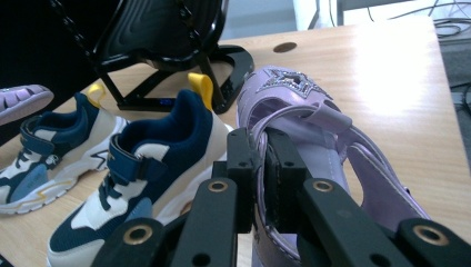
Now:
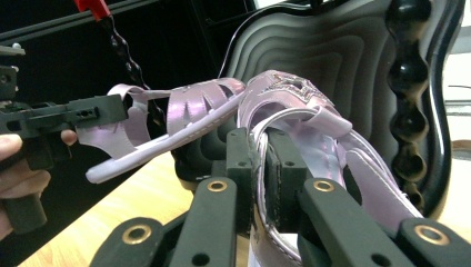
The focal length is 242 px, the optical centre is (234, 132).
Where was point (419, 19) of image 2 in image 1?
out of view
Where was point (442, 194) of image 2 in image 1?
[213, 36]
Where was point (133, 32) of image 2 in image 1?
out of view
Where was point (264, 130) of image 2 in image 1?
moved
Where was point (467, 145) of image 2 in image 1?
[285, 45]
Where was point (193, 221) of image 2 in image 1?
on the gripper
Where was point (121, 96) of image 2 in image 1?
out of view
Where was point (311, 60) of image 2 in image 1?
out of view
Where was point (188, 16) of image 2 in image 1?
out of view
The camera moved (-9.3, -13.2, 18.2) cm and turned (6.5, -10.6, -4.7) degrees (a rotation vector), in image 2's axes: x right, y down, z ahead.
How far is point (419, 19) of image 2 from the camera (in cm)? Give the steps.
Same point in image 1: out of view, so can't triangulate
Depth ≈ 9.6 cm
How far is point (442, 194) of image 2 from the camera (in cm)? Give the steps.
Same point in image 1: (213, 36)
Lens distortion: small
Without the rotation = (213, 36) rotated by (-6.5, 10.6, 4.7) degrees = (264, 67)
Shift in x = 264 - 442 = -178 px
Pixels from centre = 264 - 234 = 30 px
Depth = (focal length · move right - pixels from centre · move ahead) / shift = (242 · (-9.3) - 30 · 18.2) / (-178) = (-2250.6 - 546) / (-178) = -2796.6 / (-178) = 15.7 cm
